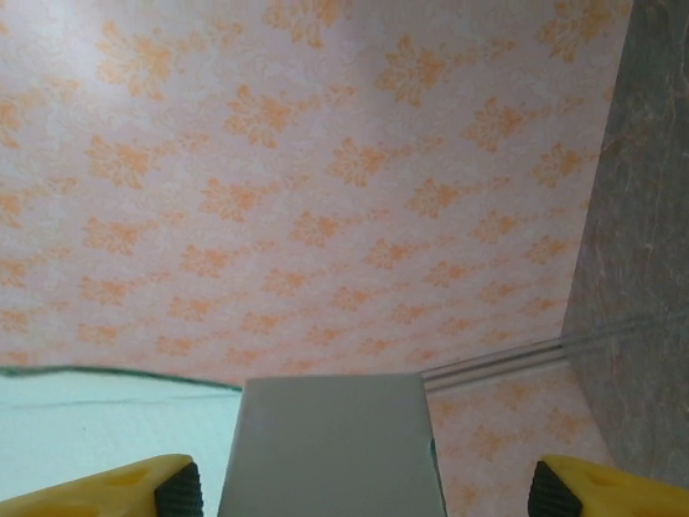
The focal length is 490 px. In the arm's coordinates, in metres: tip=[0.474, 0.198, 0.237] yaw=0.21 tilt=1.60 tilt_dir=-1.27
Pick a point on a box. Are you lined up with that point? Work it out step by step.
Box: pixel (331, 502)
Where the gripper would land, going straight down: (365, 475)
Error right in the image ≈ 0.000 m
Error up in the image ≈ 0.005 m (measured in the arm's xy plane; from this camera angle, the point appears below the landing spot)
Image right, in the arm's axes = (cos(yaw), sin(yaw)) = (cos(0.21), sin(0.21)) = (0.978, 0.208)
Image up, in the arm's axes = (-sin(yaw), cos(yaw)) = (-0.208, 0.978)
Move = error right × image right + error up × image up = 0.000 × (0.978, 0.208) + 0.005 × (-0.208, 0.978) = (-0.001, 0.005) m
New position = tip + move = (0.474, 0.198) + (-0.001, 0.005) = (0.473, 0.203) m
Distance to move = √((-0.001)² + 0.005²) = 0.005 m
Lined up (within 0.02 m)? 0.005 < 0.02, so yes
